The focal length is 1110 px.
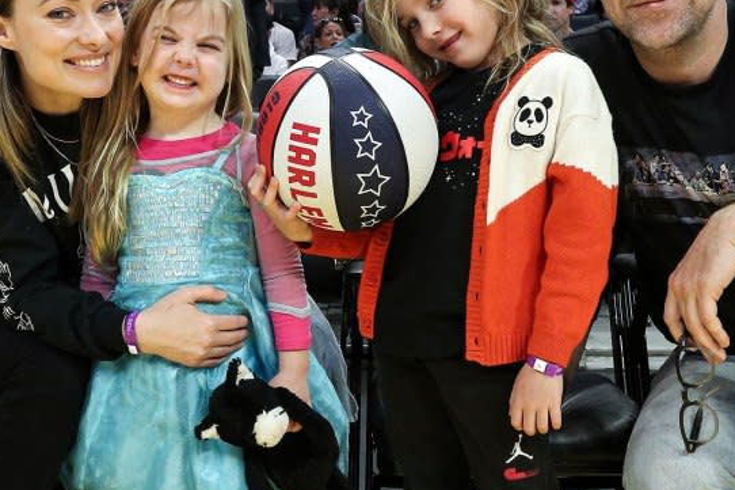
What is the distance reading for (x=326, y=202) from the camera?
1.88 m

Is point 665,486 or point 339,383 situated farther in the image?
point 339,383

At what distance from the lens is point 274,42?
27.1 ft

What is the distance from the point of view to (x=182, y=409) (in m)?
2.04

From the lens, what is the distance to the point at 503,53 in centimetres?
203

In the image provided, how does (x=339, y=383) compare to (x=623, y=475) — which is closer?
(x=623, y=475)

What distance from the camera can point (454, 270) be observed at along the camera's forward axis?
1.97 m

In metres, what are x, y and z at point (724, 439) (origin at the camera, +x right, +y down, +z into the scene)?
(0.62, 0.34, 1.91)

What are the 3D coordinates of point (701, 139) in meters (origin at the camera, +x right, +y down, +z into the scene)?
(0.63, -0.20, 2.05)

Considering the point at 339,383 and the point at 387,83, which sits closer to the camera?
the point at 387,83

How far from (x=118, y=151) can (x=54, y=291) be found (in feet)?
0.94

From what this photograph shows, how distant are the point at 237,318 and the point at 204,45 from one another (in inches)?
20.8

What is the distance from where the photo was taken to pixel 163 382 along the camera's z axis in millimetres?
2052

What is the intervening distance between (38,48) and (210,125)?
35cm

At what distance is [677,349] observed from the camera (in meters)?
2.04

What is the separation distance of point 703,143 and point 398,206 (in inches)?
24.0

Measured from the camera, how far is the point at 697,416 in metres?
1.89

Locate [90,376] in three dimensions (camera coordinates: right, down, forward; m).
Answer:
(-0.51, 0.24, 2.11)

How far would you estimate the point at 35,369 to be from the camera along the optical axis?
2055 mm

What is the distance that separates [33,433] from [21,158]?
0.52 m

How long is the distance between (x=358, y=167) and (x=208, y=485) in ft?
2.07
